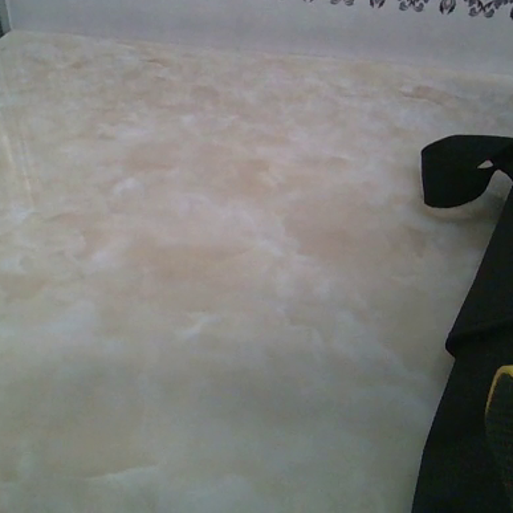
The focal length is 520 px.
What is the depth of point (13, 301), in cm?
22.1
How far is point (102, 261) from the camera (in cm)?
24.3
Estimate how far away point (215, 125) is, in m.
0.35
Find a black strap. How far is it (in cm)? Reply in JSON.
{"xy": [464, 162], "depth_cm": 27.0}
